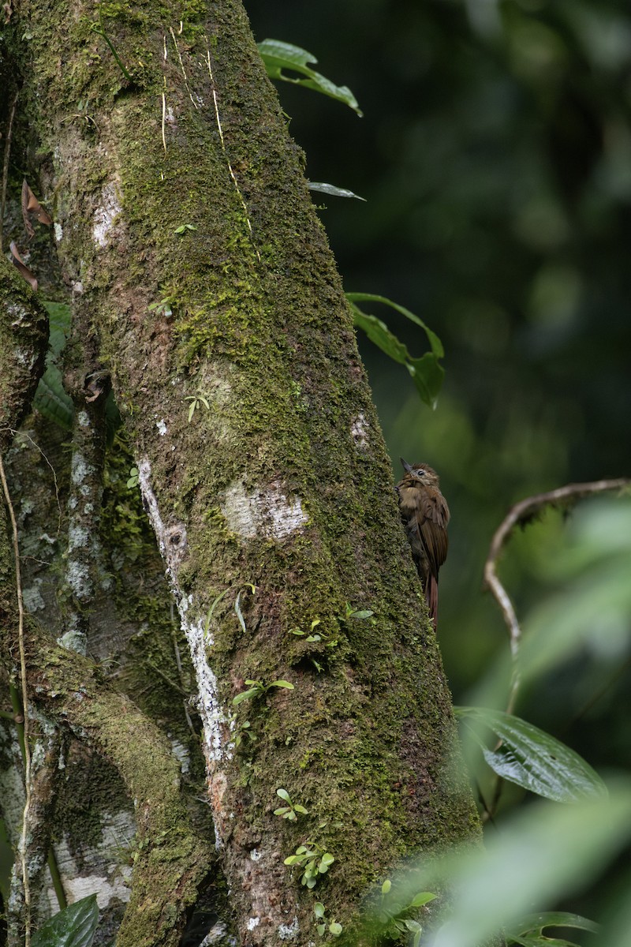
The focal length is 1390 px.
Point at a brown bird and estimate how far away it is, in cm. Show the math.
Position in the image: (425, 525)
Edges: (417, 465), (436, 626)
Apparent size = √((436 − 417)² + (626 − 465)²) = 162 px
Real size ≈ 16.3 cm
Depth = focal length × real size / apparent size = 1390 × 16.3 / 162 = 139.9 cm
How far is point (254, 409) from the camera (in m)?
0.767
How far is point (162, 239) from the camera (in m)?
0.794
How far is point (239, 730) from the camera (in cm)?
72.3
